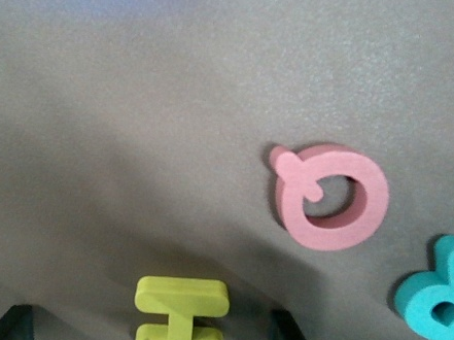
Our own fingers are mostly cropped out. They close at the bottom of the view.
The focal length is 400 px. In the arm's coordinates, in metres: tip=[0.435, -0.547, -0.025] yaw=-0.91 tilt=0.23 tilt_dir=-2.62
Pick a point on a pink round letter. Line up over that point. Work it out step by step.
Pink round letter: at (343, 230)
Going straight down, the gripper lands at: (151, 328)
Gap right in the picture ≈ 0.064 m
Gap up in the picture ≈ 0.056 m
Picture right, in the arm's axes = (cos(yaw), sin(yaw)) = (cos(-0.91), sin(-0.91)) = (0.614, -0.790)
Picture up, in the arm's axes = (-sin(yaw), cos(yaw)) = (0.790, 0.614)
Move = gap right × picture right + gap up × picture up = 0.064 × (0.614, -0.790) + 0.056 × (0.790, 0.614) = (0.084, -0.016) m
Target = tip + move = (0.435, -0.547) + (0.084, -0.016) = (0.519, -0.563) m
Distance to move = √(0.084² + (-0.016)²) = 0.086 m
Lined up before moving (within 0.02 m)? 0.086 ≥ 0.02, so no
